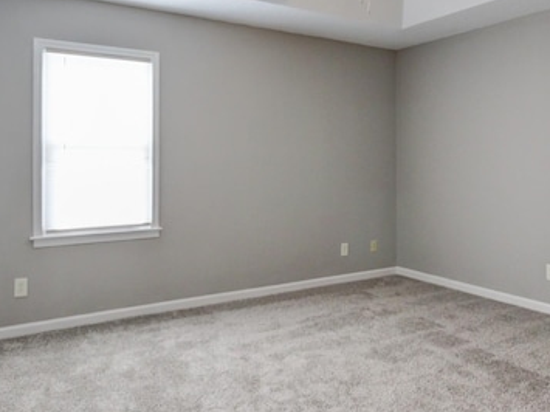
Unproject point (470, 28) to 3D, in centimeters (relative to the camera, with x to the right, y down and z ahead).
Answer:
(172, -157, 462)

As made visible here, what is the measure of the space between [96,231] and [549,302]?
3.53 metres

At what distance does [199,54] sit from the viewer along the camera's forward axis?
13.8 ft

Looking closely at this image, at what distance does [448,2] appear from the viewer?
13.7 ft

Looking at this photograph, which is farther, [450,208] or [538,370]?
[450,208]

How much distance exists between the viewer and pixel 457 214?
16.2 ft

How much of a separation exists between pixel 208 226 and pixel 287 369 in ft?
5.27

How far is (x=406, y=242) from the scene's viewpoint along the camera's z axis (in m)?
5.49

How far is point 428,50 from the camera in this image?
5.12 m

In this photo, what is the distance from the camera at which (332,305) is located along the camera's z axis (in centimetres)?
437

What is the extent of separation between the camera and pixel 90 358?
10.5 feet

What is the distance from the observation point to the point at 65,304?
3728 millimetres

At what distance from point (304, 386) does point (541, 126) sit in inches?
114

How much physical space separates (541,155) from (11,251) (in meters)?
4.04

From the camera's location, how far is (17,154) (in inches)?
138

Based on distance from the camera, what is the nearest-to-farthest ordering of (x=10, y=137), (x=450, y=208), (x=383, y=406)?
1. (x=383, y=406)
2. (x=10, y=137)
3. (x=450, y=208)

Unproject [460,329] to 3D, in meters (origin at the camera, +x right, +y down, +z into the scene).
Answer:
(1.32, 0.87, 3.84)

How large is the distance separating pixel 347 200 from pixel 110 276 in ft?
7.91

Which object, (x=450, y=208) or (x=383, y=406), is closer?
(x=383, y=406)

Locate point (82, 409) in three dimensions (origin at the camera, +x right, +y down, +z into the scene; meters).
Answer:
(-0.93, 0.98, 2.56)

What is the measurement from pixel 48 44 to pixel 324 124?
8.30 feet

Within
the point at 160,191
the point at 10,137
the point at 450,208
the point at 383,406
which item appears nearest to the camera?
the point at 383,406

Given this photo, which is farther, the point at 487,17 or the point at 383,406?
the point at 487,17
